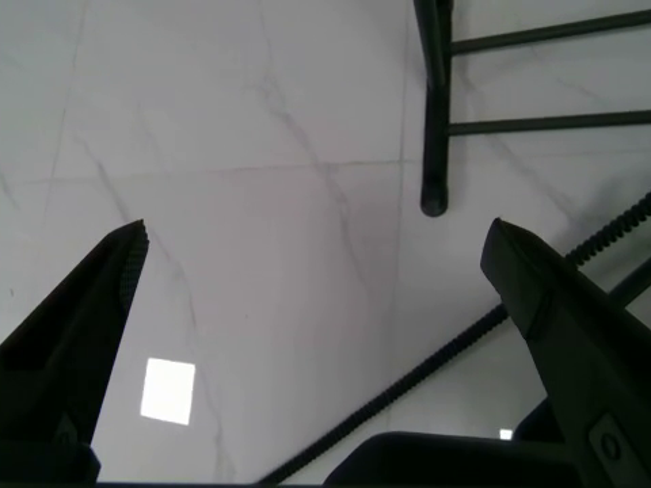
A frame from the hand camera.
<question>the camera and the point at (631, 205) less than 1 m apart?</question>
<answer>Yes</answer>
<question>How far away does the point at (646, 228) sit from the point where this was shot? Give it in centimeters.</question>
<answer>Roughly 62.4 cm.</answer>
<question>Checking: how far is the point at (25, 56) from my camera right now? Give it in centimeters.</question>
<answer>Roughly 105.1 cm from the viewpoint.</answer>
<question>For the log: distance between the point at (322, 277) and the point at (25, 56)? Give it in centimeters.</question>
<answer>My estimate is 99.0 cm.</answer>
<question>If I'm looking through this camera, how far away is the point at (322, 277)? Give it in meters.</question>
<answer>0.728 m from the camera.</answer>
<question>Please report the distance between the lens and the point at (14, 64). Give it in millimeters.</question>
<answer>Its depth is about 1055 mm.</answer>
